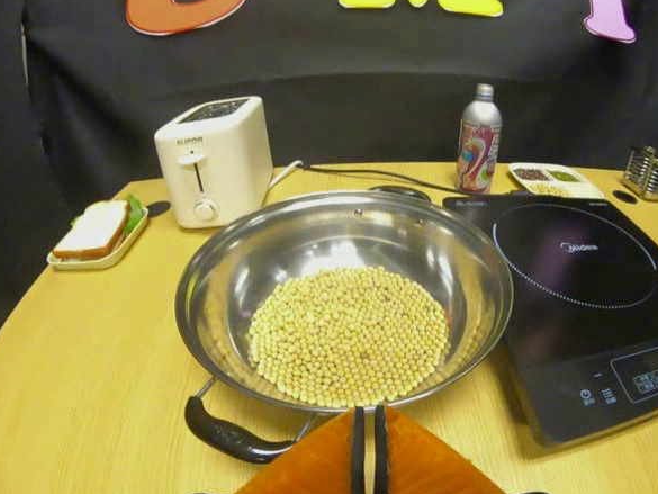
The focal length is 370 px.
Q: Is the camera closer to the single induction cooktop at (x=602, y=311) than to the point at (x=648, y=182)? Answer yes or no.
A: yes
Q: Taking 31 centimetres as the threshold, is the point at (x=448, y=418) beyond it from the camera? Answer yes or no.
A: no
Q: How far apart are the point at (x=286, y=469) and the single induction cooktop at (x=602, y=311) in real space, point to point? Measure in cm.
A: approximately 27.9 centimetres
